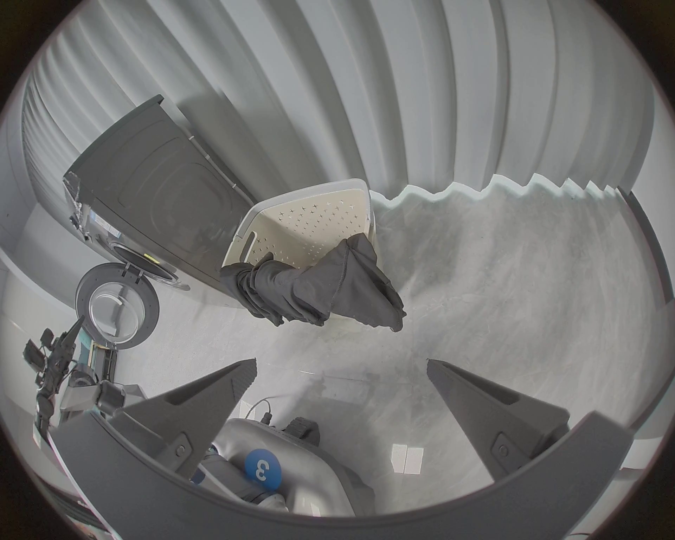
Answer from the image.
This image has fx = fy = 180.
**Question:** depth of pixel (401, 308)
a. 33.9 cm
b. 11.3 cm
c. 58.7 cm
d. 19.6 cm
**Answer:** a.

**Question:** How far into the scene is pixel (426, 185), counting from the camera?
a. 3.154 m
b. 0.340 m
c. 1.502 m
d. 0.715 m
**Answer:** d.

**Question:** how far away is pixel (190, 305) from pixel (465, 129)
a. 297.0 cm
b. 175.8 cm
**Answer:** b.

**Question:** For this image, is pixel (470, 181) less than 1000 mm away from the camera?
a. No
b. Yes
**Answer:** b.

